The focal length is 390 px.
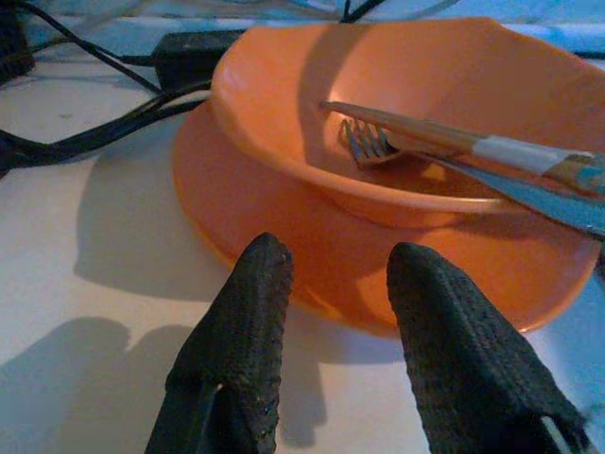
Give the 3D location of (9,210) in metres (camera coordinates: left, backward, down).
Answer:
(0.150, -0.191, -0.008)

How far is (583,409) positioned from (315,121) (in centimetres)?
17.2

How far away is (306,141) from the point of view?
8.12 inches

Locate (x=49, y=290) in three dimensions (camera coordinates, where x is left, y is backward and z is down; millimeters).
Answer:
(106, -156, 26)

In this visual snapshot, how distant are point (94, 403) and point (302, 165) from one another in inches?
4.12

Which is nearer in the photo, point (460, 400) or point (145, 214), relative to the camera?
point (460, 400)

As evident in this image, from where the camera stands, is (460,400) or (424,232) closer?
(460,400)

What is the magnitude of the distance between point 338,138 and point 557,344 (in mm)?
142

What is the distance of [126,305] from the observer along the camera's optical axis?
153mm

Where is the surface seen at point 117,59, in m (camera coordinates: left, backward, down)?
(0.161, -0.321, -0.142)

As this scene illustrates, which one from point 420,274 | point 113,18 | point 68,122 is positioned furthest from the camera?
point 113,18

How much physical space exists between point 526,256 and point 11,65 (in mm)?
389

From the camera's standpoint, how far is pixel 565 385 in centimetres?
12.9

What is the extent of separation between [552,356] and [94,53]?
383mm

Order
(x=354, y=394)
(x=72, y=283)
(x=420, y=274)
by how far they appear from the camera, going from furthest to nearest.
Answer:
(x=72, y=283) → (x=354, y=394) → (x=420, y=274)

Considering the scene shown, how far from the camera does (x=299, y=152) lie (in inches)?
7.79

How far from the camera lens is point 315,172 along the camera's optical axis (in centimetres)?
10.9

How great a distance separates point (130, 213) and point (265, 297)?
14.2 cm

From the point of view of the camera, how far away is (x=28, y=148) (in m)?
0.220

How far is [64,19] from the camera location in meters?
0.328

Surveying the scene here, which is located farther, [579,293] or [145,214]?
[145,214]

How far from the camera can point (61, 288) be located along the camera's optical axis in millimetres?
157

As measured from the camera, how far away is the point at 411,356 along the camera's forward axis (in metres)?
0.083
